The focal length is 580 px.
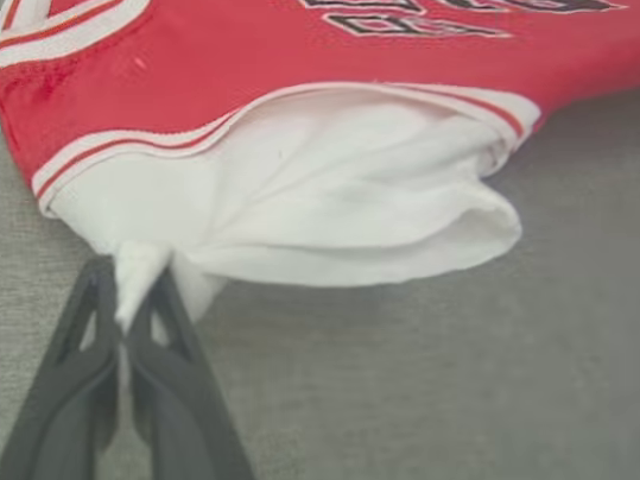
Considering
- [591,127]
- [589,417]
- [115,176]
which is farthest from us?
[591,127]

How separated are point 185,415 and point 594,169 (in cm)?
25.5

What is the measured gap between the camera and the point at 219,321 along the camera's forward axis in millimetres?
188

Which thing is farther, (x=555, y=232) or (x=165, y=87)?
(x=555, y=232)

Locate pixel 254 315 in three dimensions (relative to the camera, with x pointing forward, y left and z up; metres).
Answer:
(0.193, 0.021, -0.025)

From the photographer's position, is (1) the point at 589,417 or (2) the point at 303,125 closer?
(2) the point at 303,125

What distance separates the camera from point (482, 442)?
7.80 inches

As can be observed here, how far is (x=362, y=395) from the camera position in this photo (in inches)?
7.57

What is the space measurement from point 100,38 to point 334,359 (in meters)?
0.16

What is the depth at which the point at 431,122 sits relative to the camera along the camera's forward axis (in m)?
0.19

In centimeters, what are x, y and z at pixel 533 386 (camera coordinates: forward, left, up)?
(21.5, -6.7, -4.8)

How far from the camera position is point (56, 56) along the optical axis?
0.731 feet

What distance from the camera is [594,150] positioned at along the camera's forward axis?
28.9 centimetres

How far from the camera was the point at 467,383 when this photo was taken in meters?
0.21

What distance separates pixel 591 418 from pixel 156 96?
18.4cm

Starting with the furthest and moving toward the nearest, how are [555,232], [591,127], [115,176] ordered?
1. [591,127]
2. [555,232]
3. [115,176]

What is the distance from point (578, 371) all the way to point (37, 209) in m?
0.19

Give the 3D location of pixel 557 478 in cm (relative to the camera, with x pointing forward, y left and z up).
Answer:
(20.1, -7.0, -7.2)

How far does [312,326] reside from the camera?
0.651ft

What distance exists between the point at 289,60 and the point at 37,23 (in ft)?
0.37

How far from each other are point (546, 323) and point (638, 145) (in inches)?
4.63

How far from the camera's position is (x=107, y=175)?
0.17m

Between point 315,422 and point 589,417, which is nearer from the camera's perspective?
point 315,422
